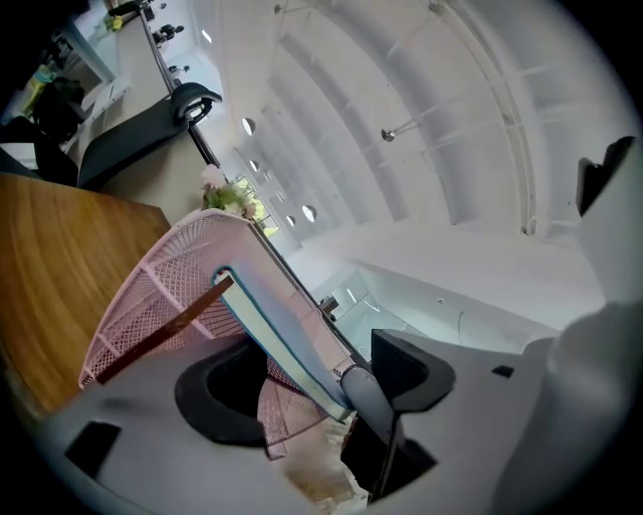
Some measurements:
pixel column 386, row 183/pixel column 373, row 224 farther from lens	pixel column 373, row 224
pixel column 351, row 211 depth value	4.62 m
pixel column 309, row 182 depth value	5.08 m
pixel column 322, row 201 camera range	5.38 m
pixel column 340, row 268/pixel column 385, row 126 closer to camera	pixel column 385, row 126
3D distance between pixel column 351, row 211 and pixel column 385, row 126	2.67 m
point-to-point distance pixel column 373, row 224–pixel column 322, row 201	2.25 m
